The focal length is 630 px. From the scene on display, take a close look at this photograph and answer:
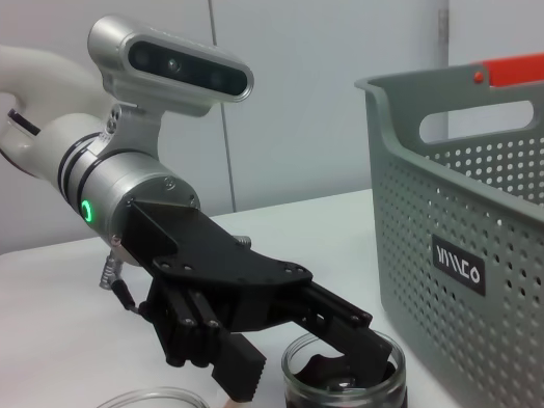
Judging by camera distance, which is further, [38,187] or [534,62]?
[38,187]

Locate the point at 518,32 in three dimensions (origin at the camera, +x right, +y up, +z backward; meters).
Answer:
(0.280, 0.195, -0.709)

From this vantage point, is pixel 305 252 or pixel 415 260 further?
pixel 305 252

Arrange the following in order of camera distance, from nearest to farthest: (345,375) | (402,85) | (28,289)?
(345,375)
(402,85)
(28,289)

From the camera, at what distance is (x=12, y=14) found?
70.0cm

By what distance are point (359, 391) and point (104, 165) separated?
0.677ft

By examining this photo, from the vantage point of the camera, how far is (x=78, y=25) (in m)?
0.721

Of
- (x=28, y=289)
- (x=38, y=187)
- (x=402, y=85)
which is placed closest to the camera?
(x=402, y=85)

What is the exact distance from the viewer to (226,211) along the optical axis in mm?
837

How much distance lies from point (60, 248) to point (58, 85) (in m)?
0.325

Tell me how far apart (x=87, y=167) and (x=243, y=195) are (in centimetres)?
44.3

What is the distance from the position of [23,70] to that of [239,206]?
16.54 inches

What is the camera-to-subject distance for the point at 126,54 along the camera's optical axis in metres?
0.352

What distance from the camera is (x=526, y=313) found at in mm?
316

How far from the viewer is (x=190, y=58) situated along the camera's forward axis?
37.2 centimetres

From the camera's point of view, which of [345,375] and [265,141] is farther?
[265,141]

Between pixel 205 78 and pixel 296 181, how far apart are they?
48.0 cm

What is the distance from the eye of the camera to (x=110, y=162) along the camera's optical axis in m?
0.400

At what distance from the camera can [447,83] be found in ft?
1.710

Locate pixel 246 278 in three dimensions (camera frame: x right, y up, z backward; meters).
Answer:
(-0.013, -0.038, -0.325)

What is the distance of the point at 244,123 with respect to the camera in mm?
810

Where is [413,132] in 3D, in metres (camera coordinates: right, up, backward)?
(0.119, 0.060, -0.525)

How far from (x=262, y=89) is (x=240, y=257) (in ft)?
1.601
